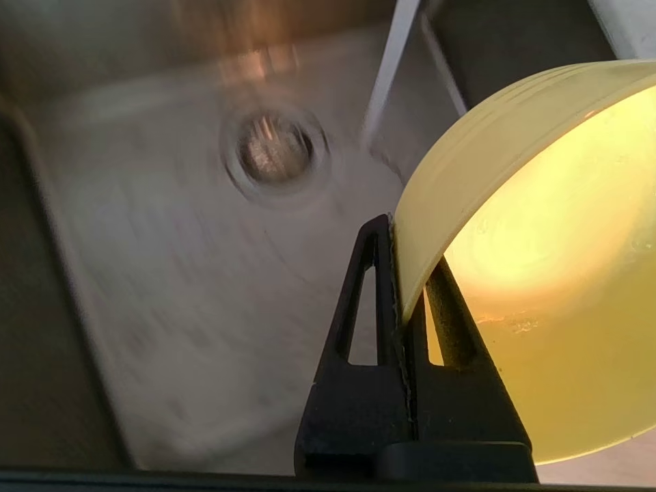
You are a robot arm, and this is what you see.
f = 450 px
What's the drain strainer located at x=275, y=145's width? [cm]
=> 12.2 cm.
